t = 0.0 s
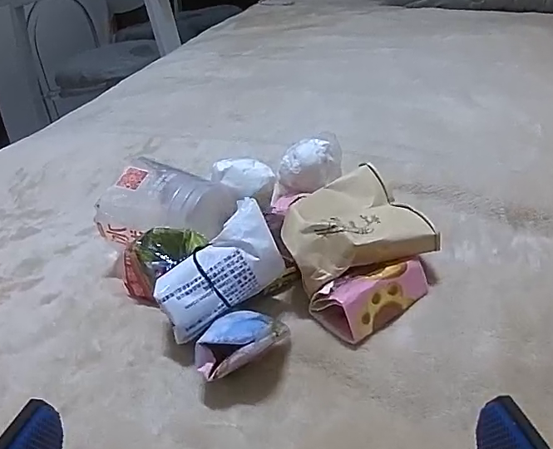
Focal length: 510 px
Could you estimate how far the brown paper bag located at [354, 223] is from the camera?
30.0 cm.
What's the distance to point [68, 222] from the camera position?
43.6 cm.
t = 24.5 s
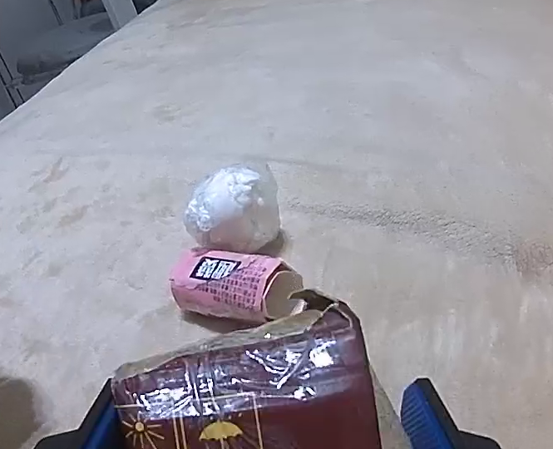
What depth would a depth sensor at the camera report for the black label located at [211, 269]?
24.3 cm.
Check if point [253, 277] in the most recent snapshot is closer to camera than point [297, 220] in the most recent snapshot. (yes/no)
Yes.
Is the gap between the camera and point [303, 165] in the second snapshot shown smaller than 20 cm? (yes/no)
No.
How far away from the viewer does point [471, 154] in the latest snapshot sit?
30.9 cm.
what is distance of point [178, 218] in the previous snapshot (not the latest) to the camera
32.3 cm.
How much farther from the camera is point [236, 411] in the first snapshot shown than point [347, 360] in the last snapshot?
14.6 cm.
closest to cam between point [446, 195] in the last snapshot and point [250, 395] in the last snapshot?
Point [250, 395] in the last snapshot.
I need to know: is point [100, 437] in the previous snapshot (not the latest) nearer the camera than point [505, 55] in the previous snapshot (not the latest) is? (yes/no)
Yes.
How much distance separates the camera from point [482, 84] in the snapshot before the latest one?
60.2 cm.
